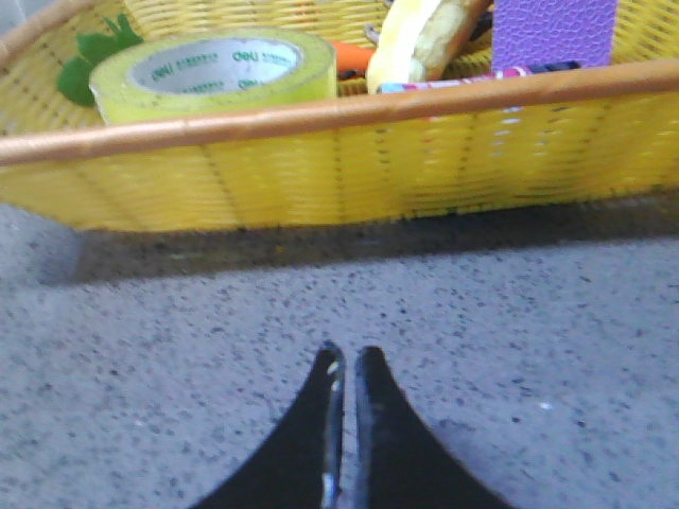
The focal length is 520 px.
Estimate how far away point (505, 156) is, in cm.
18.8
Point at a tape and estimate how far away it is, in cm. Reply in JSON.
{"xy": [237, 68], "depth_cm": 28.6}
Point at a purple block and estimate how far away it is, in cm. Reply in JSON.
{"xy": [534, 31], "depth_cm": 27.8}
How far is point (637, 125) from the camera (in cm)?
17.9
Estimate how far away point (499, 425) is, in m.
0.152
